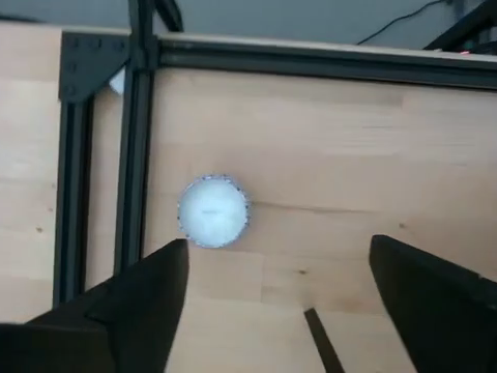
Prompt: Do you know how far the fingertips are from the tealight disc at column 213, row 211?
a) 11 cm
b) 8 cm
c) 15 cm
Response: c)

